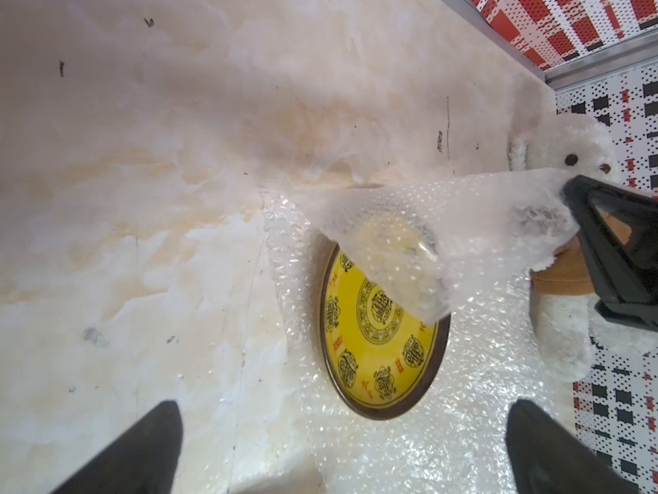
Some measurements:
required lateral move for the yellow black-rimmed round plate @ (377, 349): right
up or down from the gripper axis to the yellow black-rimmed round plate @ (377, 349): down
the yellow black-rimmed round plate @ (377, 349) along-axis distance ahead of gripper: 137 millimeters
